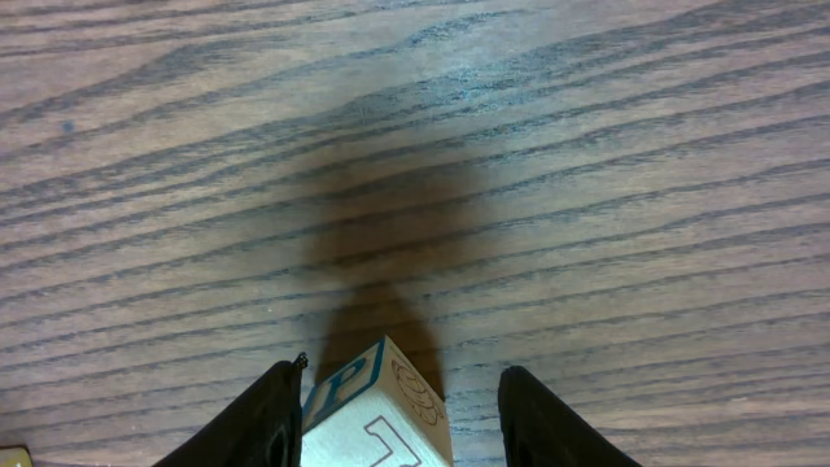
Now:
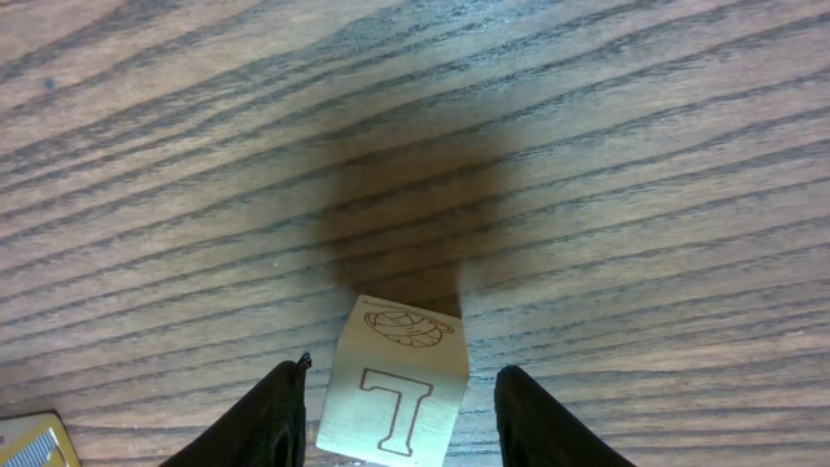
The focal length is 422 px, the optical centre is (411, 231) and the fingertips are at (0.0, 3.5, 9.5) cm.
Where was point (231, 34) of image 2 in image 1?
[249, 97]
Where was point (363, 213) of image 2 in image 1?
[359, 268]
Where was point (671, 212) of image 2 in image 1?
[634, 284]
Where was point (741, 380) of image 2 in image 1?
[692, 440]
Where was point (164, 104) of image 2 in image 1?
[178, 154]
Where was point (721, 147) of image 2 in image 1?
[678, 230]
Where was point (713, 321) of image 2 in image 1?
[669, 384]
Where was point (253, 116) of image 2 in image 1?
[262, 171]
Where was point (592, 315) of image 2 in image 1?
[561, 374]
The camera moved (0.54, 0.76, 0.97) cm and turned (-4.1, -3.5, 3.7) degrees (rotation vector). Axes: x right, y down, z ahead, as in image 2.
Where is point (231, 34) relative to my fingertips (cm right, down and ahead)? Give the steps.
Same point in image 1: (249, 97)
Lens distortion: small
Without the rotation = (249, 97) rotated by (4.1, 3.5, -3.7) degrees = (265, 76)
Shift in y = 76 - 34 = 42 px
Pixels from centre = 76 - 231 = -155 px
Depth = (focal length * move down - pixels from centre * move ahead) / shift = (422 * 0.76 - (-155) * 0.97) / 42 = (320.72 - (-150.35)) / 42 = 471.07 / 42 = 11.2 cm
Right of the camera = (x - centre x) * depth / focal length = (231 - 411) * 11.2 / 422 = -4.8 cm
Down from the camera = (y - centre y) * depth / focal length = (34 - 231) * 11.2 / 422 = -5.2 cm
Offset = (right, down, depth) - fingertips = (-4.8, -5.2, 11.2) - (0.0, 3.5, 9.5) = (-4.8, -8.7, 1.7) cm
Between the fingers? no
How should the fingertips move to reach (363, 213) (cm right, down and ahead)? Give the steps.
Same point in image 1: (359, 268)
Lens distortion: small
Without the rotation = (359, 268) rotated by (4.1, 3.5, -3.7) degrees = (387, 240)
Shift in y = 240 - 213 = 27 px
Pixels from centre = 240 - 231 = 9 px
Depth = (focal length * move down - pixels from centre * move ahead) / shift = (422 * 0.76 - 9 * 0.97) / 27 = (320.72 - 8.73) / 27 = 311.99 / 27 = 11.6 cm
Right of the camera = (x - centre x) * depth / focal length = (363 - 411) * 11.6 / 422 = -1.3 cm
Down from the camera = (y - centre y) * depth / focal length = (213 - 231) * 11.6 / 422 = -0.5 cm
Offset = (right, down, depth) - fingertips = (-1.3, -0.5, 11.6) - (0.0, 3.5, 9.5) = (-1.3, -4.0, 2.1) cm
Between the fingers? no
